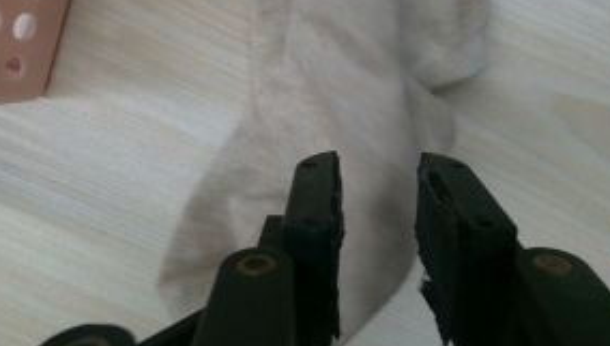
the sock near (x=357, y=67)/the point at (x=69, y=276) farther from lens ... point at (x=69, y=276)
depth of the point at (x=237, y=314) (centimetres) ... 6.1
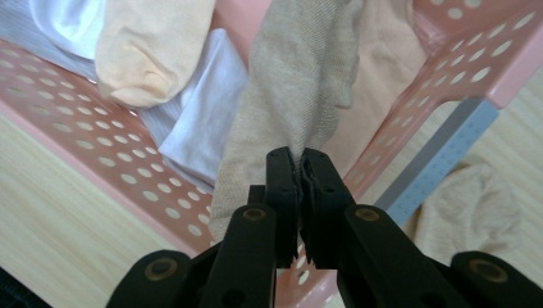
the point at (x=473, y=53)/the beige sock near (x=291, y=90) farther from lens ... point at (x=473, y=53)
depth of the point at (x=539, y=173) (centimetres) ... 20.4
